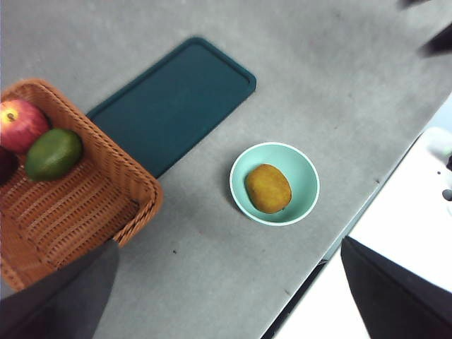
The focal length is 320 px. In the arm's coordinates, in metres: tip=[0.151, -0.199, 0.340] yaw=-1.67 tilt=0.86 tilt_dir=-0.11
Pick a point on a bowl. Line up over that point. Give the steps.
Bowl: pixel (244, 166)
Spot straight below the gripper: (231, 317)
Error right in the image ≈ 0.020 m
Error up in the image ≈ 0.198 m
Image right, in the arm's axes = (cos(yaw), sin(yaw)) = (cos(-1.67), sin(-1.67)) = (-0.099, -0.995)
Image up, in the arm's axes = (-sin(yaw), cos(yaw)) = (0.995, -0.099)
Move = error right * image right + error up * image up = 0.020 * (-0.099, -0.995) + 0.198 * (0.995, -0.099) = (0.195, -0.040) m
Goal = tip + move = (0.151, -0.199) + (0.195, -0.040) = (0.346, -0.239) m
Distance to move = sqrt(0.195^2 + (-0.040)^2) = 0.199 m
Lined up before moving (within 0.02 m)? 0.199 >= 0.02, so no
